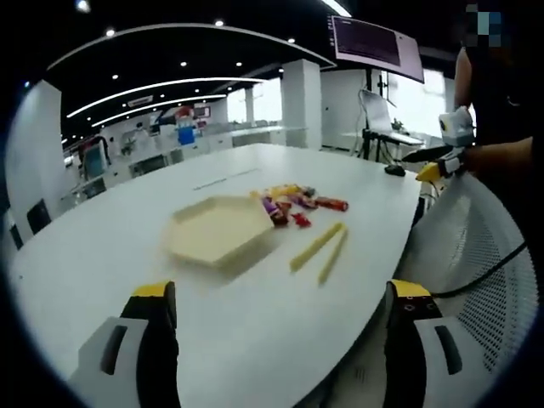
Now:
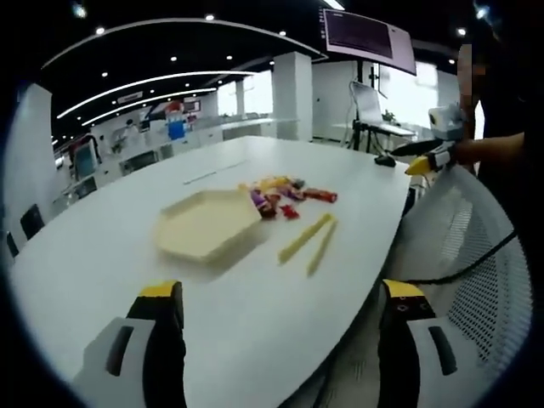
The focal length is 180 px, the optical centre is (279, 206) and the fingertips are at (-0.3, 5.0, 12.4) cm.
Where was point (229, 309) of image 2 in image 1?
[240, 315]
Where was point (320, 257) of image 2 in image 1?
[331, 266]
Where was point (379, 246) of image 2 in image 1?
[389, 256]
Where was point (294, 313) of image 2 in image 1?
[305, 321]
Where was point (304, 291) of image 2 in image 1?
[315, 299]
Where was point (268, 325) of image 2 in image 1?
[278, 333]
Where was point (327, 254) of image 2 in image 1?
[338, 263]
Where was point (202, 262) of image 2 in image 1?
[214, 267]
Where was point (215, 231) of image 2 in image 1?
[226, 237]
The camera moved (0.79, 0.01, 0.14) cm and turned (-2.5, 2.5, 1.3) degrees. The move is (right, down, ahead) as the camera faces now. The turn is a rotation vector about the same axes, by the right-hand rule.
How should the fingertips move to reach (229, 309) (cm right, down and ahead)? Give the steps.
In image 1: (240, 315)
Lens distortion: too large to triangulate
Estimated depth ≈ 18.0 cm
Right of the camera ≈ -5.8 cm
Down from the camera ≈ 12.1 cm
From the fingertips = (right, down, depth) − fingertips = (-5.8, 12.1, 18.0) − (-0.3, 5.0, 12.4) = (-5.5, 7.1, 5.6) cm
Would closing now pinch that exact spot? no
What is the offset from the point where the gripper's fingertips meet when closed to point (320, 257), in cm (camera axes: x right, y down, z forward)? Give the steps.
In image 1: (331, 266)
Lens distortion: small
Without the rotation = (331, 266) rotated by (2.5, -2.5, -1.3) degrees = (323, 256)
Parallax in x = 323 − 320 = 3 px, too small to triangulate
Estimated depth ≈ 25.1 cm
Right of the camera ≈ 5.9 cm
Down from the camera ≈ 7.4 cm
From the fingertips = (right, down, depth) − fingertips = (5.9, 7.4, 25.1) − (-0.3, 5.0, 12.4) = (6.2, 2.4, 12.7) cm
Would closing now pinch that exact spot? no
